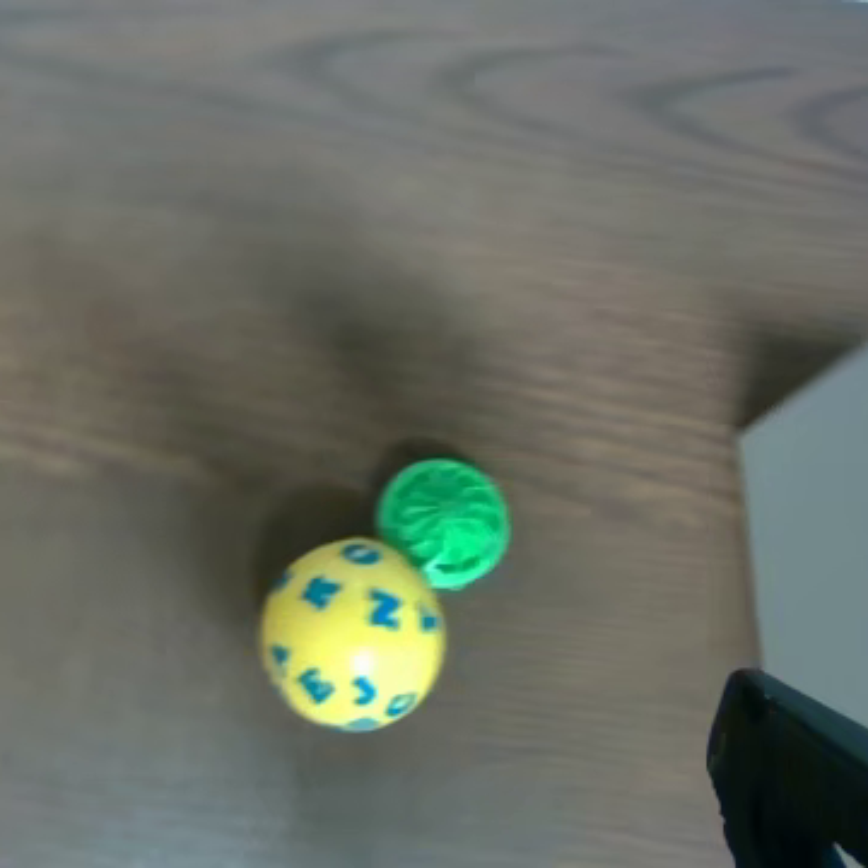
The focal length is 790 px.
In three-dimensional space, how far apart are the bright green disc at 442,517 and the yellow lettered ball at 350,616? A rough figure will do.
About 7 centimeters
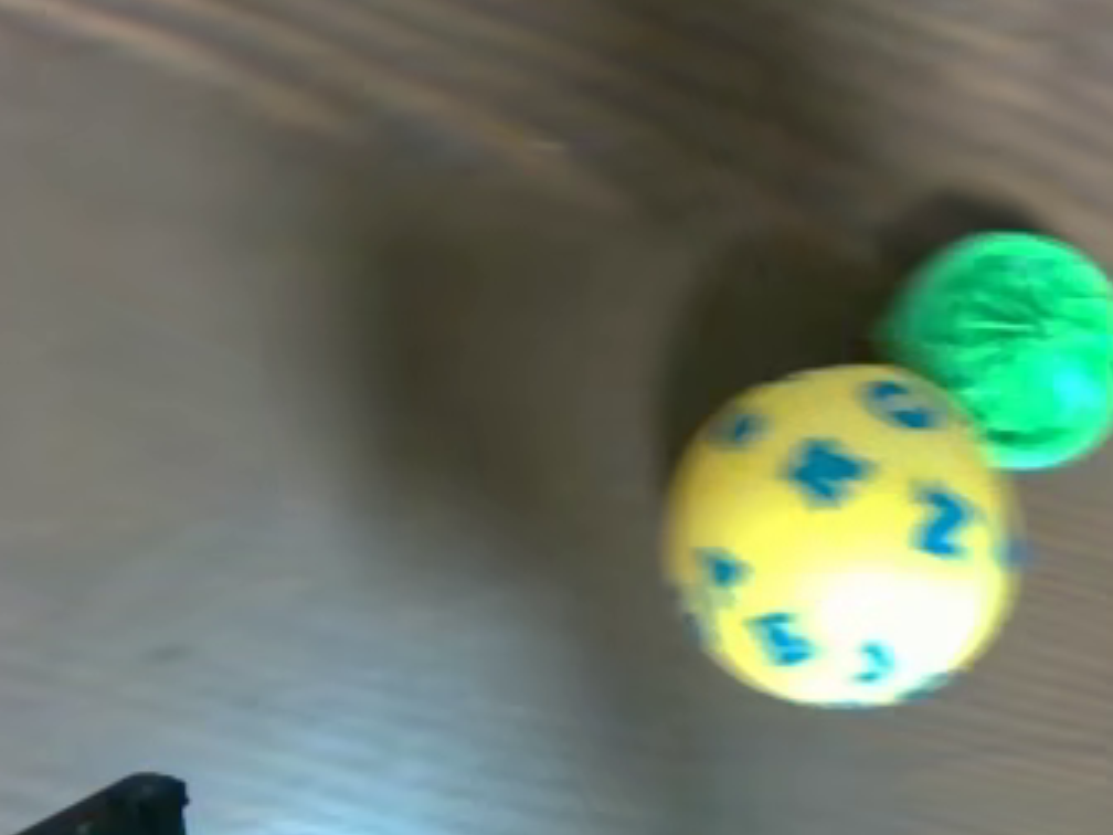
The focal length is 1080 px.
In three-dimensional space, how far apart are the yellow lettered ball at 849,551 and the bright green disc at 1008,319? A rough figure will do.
About 8 centimeters
